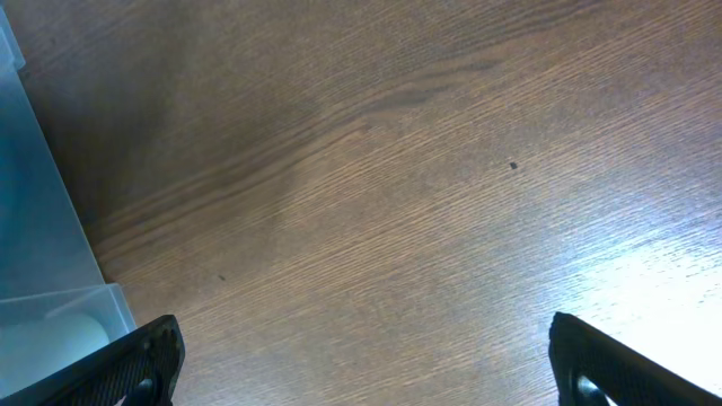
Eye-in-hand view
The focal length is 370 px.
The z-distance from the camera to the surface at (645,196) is 24 centimetres.
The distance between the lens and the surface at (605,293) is 24 centimetres.
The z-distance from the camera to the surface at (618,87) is 24 centimetres.
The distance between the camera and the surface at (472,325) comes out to 26 centimetres.
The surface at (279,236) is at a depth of 28 centimetres.
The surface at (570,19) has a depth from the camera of 25 centimetres.
